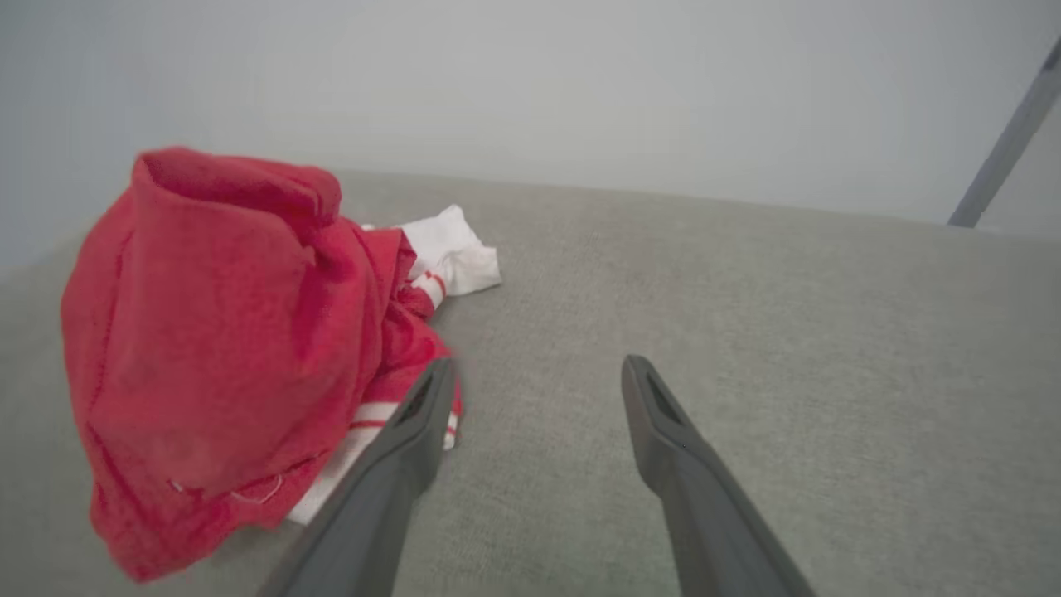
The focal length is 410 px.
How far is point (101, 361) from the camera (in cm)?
13.1
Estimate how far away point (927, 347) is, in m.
0.222
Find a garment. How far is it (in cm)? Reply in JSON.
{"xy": [244, 308], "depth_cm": 13.2}
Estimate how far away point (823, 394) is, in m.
0.203
